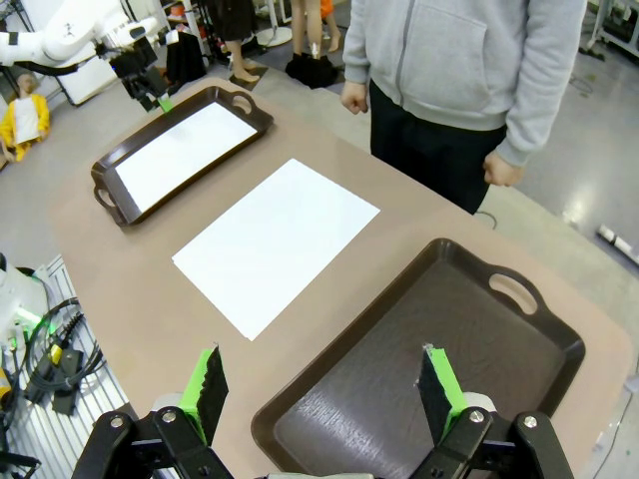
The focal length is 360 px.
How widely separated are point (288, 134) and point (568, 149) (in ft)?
6.76

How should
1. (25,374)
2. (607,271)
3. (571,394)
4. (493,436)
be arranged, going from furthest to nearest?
(607,271) → (25,374) → (571,394) → (493,436)

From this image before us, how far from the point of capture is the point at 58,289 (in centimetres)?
74.7

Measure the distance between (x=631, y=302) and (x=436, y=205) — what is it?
157.6 cm

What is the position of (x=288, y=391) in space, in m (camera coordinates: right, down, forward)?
(-0.044, 0.177, 0.428)

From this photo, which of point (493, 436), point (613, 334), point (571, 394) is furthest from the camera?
point (613, 334)

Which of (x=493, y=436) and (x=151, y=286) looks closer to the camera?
(x=493, y=436)

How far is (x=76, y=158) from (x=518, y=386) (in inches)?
124.70

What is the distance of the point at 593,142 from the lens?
1.92m

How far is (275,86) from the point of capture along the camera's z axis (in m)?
2.49

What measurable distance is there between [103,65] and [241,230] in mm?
3553

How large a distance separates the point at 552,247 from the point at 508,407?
146.5cm

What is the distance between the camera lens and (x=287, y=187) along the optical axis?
0.65m

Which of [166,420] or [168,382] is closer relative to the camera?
[166,420]

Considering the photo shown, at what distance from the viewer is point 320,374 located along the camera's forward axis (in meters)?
0.45

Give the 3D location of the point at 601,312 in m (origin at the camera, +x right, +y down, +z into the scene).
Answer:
(0.441, 0.099, 0.444)

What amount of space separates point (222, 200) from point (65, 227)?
1.316ft

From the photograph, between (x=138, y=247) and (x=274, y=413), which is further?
(x=138, y=247)

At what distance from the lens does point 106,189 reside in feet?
2.33

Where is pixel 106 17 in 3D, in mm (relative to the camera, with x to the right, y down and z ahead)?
(-412, -444, 492)

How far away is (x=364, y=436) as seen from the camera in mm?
403

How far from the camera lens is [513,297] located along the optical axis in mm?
475

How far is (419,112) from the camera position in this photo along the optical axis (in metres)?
0.69
